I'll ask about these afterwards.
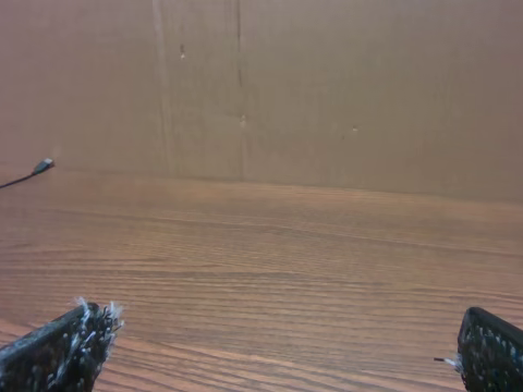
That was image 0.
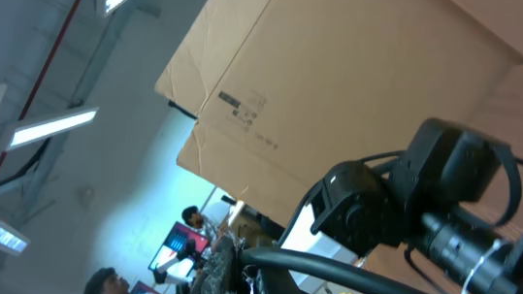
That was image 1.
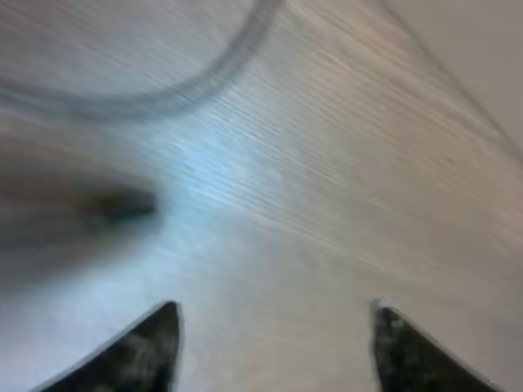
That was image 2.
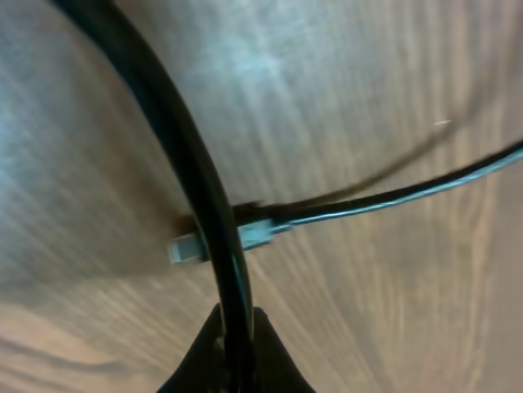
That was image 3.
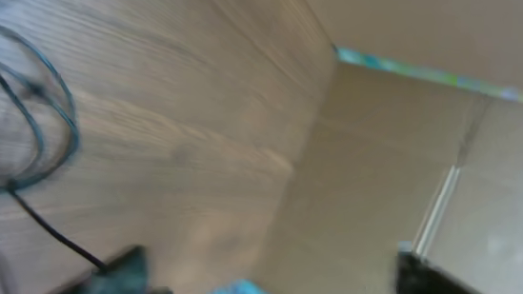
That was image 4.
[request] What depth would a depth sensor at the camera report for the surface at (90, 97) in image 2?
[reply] 161 mm
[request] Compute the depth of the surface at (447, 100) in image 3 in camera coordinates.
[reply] 111 mm
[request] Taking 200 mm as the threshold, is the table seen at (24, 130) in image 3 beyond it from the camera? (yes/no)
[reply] no
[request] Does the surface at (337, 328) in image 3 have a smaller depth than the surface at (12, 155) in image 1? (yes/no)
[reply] yes
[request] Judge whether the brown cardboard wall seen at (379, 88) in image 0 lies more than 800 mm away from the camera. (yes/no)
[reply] no
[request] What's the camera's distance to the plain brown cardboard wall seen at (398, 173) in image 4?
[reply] 887 mm
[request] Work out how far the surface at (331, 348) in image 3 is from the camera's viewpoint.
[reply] 182 mm
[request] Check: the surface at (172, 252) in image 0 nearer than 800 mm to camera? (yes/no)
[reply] yes
